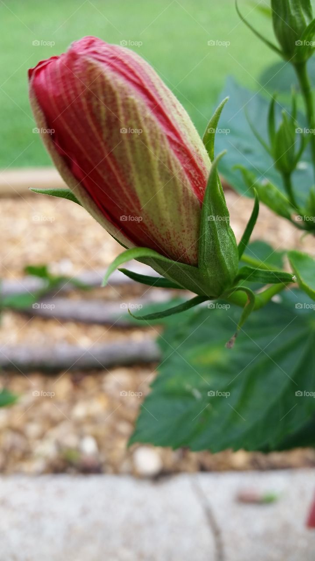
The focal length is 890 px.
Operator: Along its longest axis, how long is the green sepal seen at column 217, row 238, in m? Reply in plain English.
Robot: 0.04 m.
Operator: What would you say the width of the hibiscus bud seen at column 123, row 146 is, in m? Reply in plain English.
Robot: Around 0.04 m across.
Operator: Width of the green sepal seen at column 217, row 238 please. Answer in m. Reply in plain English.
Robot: Looks like 0.01 m.
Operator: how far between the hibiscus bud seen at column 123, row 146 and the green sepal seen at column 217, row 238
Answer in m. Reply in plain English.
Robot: Close to 0.04 m.
